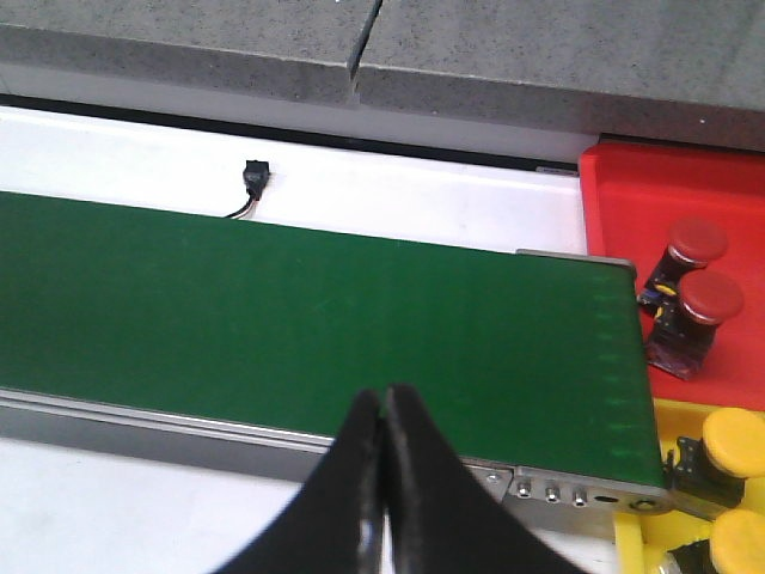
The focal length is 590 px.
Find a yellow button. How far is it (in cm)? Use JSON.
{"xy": [734, 431], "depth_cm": 30.8}
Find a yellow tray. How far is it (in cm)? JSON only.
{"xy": [643, 537], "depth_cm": 34.7}
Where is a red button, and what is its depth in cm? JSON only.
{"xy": [697, 238], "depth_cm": 39.5}
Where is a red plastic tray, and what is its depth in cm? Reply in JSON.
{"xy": [638, 188], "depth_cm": 53.4}
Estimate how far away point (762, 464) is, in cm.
29.6
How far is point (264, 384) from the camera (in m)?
0.332
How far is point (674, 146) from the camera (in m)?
0.512
